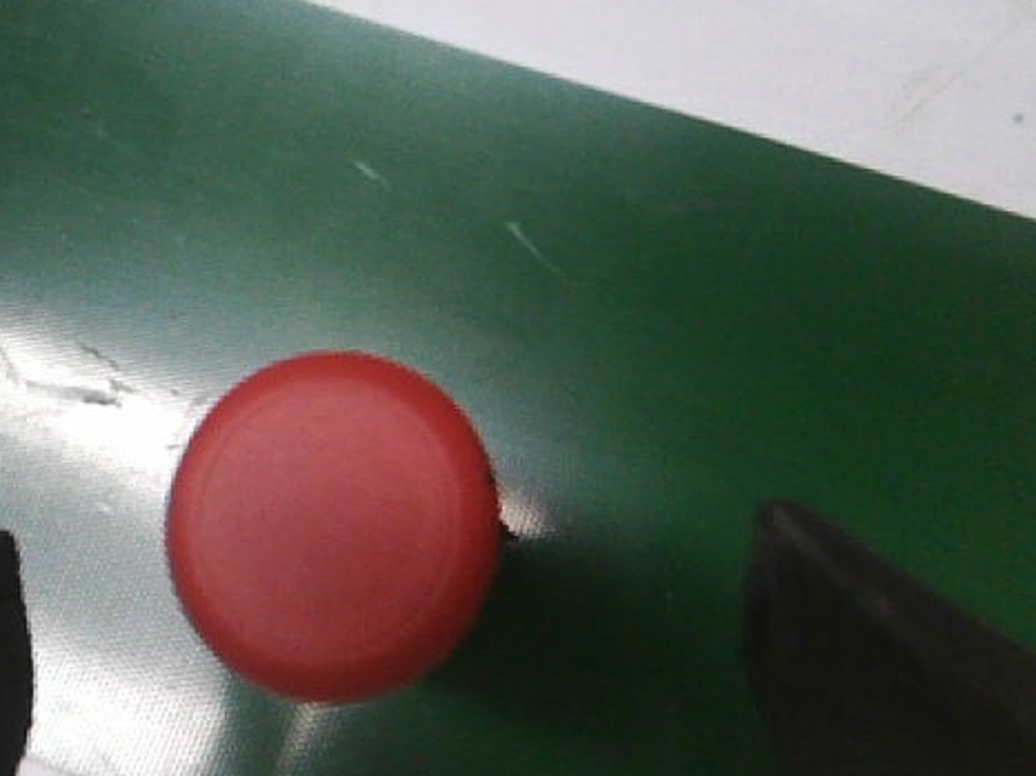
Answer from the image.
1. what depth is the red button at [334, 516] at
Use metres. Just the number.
0.11
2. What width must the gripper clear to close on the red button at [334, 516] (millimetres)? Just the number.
34
